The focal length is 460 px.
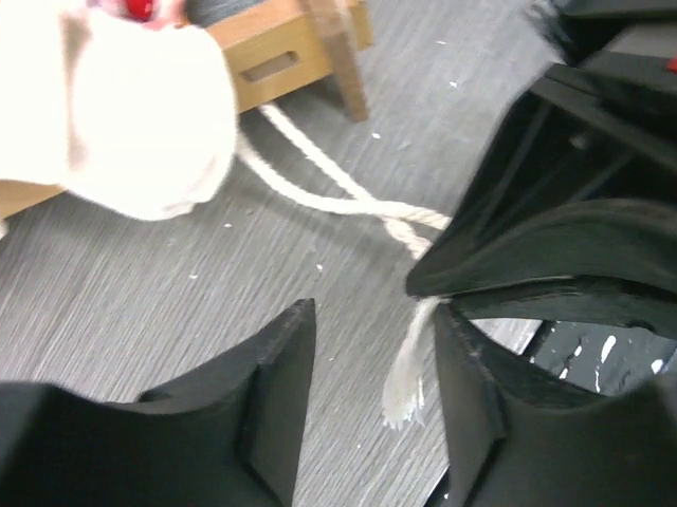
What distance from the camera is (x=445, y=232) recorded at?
0.158 meters

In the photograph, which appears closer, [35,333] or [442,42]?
[442,42]

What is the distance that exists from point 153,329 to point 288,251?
88 millimetres

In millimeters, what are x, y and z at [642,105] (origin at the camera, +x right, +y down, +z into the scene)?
(48, -24, 68)

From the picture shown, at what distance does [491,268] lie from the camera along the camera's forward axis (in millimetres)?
117

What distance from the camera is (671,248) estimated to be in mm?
60

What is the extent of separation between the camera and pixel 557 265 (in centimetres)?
9.9

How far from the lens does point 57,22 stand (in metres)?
0.138

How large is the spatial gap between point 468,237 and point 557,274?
4.0cm

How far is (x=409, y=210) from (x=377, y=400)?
104 mm

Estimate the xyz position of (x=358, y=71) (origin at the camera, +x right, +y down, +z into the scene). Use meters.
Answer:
(0.008, -0.074, 0.185)

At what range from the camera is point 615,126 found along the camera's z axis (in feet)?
0.262

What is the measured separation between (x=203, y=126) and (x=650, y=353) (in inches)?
9.45

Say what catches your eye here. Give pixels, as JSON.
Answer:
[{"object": "white cord", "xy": [339, 205]}]

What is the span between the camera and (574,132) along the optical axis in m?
0.114

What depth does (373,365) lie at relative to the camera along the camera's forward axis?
0.247m

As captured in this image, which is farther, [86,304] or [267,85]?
[86,304]

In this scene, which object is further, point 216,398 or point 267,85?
point 267,85
